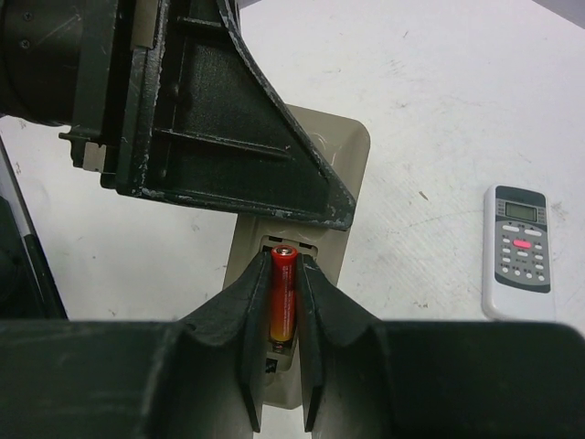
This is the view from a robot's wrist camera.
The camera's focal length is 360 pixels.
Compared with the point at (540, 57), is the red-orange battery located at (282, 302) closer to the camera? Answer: yes
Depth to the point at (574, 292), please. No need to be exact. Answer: 309 mm
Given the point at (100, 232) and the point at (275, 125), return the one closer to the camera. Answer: the point at (275, 125)
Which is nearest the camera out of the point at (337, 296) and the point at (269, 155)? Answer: the point at (337, 296)
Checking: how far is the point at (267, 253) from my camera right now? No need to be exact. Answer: 144 mm
